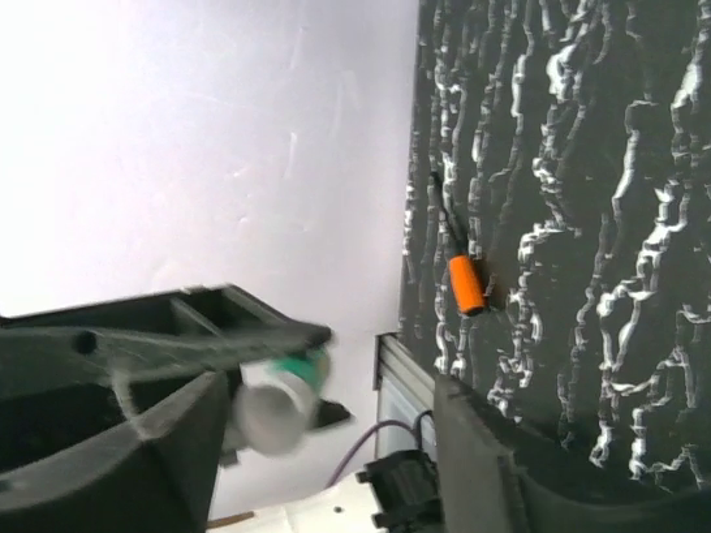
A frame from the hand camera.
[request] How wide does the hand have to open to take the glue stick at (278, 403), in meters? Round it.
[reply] The glue stick at (278, 403) is approximately 0.02 meters in width.
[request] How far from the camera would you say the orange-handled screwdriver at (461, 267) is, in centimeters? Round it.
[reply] Seen from the camera, the orange-handled screwdriver at (461, 267) lies at a depth of 60 centimeters.
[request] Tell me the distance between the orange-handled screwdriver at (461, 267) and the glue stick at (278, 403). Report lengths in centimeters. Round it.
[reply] As the crow flies, the orange-handled screwdriver at (461, 267) to the glue stick at (278, 403) is 47 centimeters.
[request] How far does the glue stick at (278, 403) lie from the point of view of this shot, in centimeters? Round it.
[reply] In camera coordinates, the glue stick at (278, 403) has a depth of 15 centimeters.
